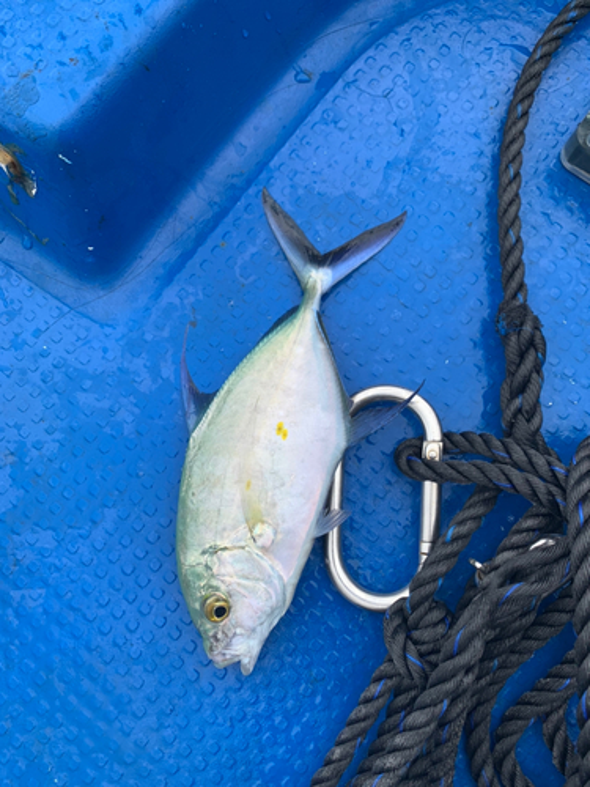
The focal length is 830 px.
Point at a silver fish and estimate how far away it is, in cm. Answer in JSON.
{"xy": [266, 460], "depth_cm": 37.2}
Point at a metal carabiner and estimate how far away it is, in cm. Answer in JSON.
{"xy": [427, 501], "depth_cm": 38.6}
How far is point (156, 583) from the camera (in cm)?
41.0
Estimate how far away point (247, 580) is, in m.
0.368
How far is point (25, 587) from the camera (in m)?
0.412
